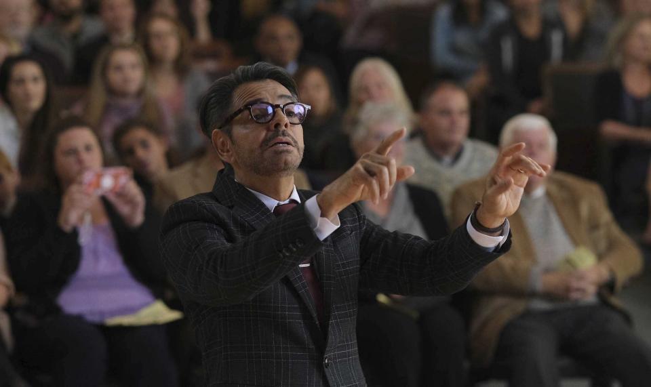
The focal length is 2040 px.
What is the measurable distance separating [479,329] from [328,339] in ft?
13.4

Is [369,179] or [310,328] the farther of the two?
[310,328]

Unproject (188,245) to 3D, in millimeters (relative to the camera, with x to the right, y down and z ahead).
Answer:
(-259, 98, 3838)

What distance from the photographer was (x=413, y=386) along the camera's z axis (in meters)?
7.47

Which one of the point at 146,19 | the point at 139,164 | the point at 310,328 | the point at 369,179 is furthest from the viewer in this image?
the point at 146,19

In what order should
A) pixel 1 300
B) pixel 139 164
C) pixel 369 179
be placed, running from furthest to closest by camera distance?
pixel 139 164 > pixel 1 300 > pixel 369 179

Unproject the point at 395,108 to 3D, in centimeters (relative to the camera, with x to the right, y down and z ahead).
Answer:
(32, -38, 916)

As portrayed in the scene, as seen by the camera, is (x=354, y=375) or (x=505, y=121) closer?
(x=354, y=375)

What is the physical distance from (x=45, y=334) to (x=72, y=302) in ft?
0.89

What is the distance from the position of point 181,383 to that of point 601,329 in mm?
1680

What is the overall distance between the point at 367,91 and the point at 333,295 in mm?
6684

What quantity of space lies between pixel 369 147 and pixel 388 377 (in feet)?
5.07

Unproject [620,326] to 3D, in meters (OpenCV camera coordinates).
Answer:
(1.17, 0.53, 8.07)

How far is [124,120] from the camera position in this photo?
9805 mm

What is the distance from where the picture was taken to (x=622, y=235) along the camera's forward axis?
8.58 meters

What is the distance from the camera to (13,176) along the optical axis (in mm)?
7703

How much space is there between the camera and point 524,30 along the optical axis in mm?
12234

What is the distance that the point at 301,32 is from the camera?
13562mm

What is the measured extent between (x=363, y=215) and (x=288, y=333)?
502 millimetres

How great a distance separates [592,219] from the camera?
853 centimetres

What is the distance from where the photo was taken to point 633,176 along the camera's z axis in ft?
35.3

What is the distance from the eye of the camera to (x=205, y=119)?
14.1 feet

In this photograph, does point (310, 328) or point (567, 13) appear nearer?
point (310, 328)
